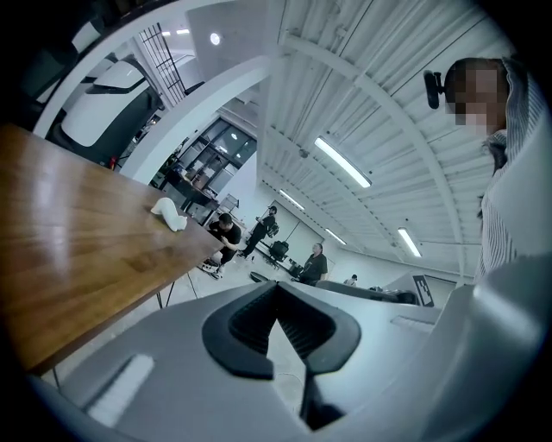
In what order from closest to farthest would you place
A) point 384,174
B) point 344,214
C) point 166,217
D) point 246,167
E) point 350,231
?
point 166,217 → point 384,174 → point 344,214 → point 350,231 → point 246,167

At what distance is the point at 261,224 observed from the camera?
3.608m

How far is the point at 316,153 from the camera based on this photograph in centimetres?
251.6

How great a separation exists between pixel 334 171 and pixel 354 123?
123.7 cm

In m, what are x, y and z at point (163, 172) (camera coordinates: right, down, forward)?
(-1.920, -0.807, 1.745)

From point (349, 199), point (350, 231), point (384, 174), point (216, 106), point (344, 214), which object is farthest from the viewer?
point (350, 231)

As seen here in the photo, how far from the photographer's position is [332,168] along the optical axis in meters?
2.613

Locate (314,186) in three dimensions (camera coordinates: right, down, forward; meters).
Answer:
(1.144, -0.964, 3.708)

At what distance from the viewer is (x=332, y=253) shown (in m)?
4.950

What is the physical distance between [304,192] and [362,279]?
148.56 inches

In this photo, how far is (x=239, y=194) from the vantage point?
5.552 metres

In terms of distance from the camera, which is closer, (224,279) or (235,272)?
(224,279)

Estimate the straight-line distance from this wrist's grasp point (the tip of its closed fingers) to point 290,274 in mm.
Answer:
5119

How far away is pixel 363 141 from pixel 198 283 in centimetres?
302.9

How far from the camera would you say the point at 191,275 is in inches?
53.63

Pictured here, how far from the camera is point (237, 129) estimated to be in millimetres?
6426

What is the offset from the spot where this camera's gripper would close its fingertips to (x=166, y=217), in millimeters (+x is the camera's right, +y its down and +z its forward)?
(-450, -62, 324)

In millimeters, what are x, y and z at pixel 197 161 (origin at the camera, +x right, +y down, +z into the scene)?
(-4267, -3171, 6093)

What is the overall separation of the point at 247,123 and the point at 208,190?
419.4 centimetres

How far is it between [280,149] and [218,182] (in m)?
4.292

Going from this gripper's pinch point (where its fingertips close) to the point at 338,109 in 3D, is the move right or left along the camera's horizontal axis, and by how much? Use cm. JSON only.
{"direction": "right", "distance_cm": 89.1}

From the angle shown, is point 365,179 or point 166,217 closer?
point 166,217

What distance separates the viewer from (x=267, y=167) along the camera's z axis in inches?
175.64

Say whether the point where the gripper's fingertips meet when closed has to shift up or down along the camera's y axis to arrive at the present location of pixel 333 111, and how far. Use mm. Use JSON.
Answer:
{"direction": "up", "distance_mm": 1629}

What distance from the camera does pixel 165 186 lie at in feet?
4.686

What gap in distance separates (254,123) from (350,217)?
6.322 meters

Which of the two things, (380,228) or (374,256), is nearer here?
(380,228)
